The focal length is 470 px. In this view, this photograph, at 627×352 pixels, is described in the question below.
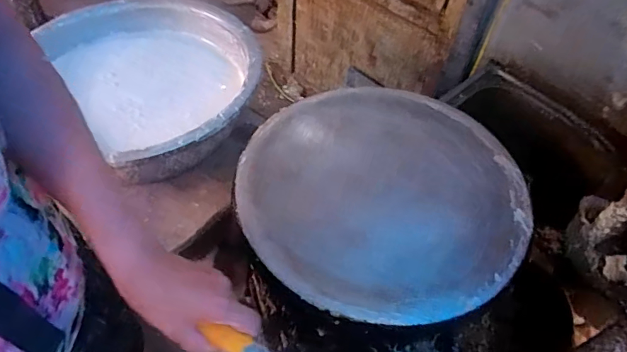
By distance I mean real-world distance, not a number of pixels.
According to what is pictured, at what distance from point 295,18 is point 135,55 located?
801 millimetres

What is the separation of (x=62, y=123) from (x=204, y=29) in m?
0.74

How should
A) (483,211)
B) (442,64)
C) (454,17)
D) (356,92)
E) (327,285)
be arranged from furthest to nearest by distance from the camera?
(442,64) > (454,17) > (356,92) > (483,211) > (327,285)

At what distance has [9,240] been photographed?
37.9 cm

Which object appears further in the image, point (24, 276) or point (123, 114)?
point (123, 114)

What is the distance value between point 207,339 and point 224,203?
0.48 m

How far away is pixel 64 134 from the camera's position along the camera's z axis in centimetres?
37.1

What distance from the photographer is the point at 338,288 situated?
52.2 centimetres

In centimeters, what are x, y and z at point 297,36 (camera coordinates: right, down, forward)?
(-5.9, -52.0, 173.4)

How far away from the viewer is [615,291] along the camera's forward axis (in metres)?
0.60

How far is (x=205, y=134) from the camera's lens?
0.80m

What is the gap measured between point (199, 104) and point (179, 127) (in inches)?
2.89

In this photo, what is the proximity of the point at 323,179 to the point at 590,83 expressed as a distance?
30.72 inches

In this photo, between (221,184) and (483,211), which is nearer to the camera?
(483,211)

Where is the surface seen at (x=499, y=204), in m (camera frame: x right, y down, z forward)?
(0.234, 0.037, 0.587)

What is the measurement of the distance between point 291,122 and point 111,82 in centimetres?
49.6

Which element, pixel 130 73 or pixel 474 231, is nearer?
pixel 474 231

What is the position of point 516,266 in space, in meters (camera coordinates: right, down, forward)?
(0.242, 0.108, 0.556)

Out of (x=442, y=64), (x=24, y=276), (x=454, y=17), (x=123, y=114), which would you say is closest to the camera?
(x=24, y=276)

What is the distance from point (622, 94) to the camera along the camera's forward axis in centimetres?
102.5

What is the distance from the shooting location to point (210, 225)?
0.87 metres

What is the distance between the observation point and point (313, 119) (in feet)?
2.23

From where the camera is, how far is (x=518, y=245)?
1.857ft
